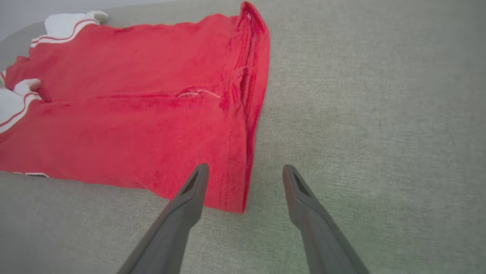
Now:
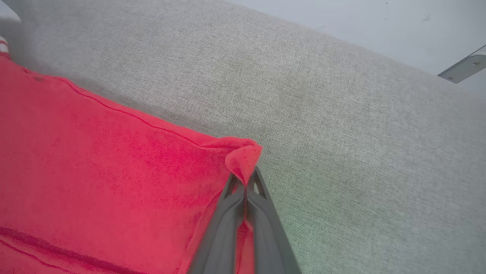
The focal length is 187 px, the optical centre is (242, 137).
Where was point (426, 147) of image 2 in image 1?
[390, 24]
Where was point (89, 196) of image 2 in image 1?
[150, 102]
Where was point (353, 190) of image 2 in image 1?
[338, 59]
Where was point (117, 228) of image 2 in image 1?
[172, 114]
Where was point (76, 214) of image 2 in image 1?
[143, 115]
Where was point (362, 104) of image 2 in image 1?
[330, 14]
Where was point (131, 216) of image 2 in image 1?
[180, 105]
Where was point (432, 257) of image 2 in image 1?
[424, 87]
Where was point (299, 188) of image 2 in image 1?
[295, 67]
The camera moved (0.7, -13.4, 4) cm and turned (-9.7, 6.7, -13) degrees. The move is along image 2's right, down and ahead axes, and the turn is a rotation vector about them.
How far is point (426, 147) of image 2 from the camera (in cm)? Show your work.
Same point in image 1: (390, 24)
Lens distortion: too large to triangulate
Depth by eye ≈ 16.3 cm
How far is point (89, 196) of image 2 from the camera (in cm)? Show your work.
Same point in image 1: (150, 102)
Lens distortion: small
Corrected for the turn = (150, 102) rotated by (9.7, -6.7, 13) degrees = (130, 39)
Parallax in y = 39 − 196 = -157 px
Pixels from centre = 39 − 137 = -98 px
Depth = (focal length × move down − pixels from centre × move ahead) / parallax = (187 × (-13.4) − (-98) × 4) / (-157) = (-2505.8 − (-392)) / (-157) = -2113.8 / (-157) = 13.5 cm
